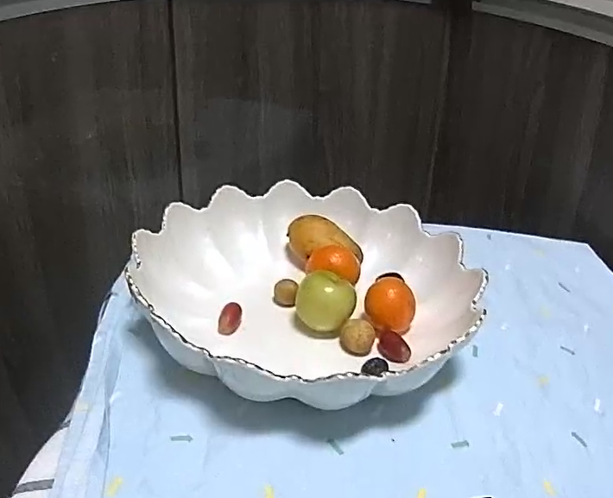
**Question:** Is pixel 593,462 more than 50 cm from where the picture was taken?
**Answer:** No

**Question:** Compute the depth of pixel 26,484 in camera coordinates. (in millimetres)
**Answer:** 279 mm

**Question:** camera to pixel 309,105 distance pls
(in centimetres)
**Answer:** 68.2 cm

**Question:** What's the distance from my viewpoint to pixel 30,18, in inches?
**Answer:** 17.3 in

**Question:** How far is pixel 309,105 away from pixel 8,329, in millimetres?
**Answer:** 470 mm

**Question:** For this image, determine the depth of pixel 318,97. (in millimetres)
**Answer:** 684 mm

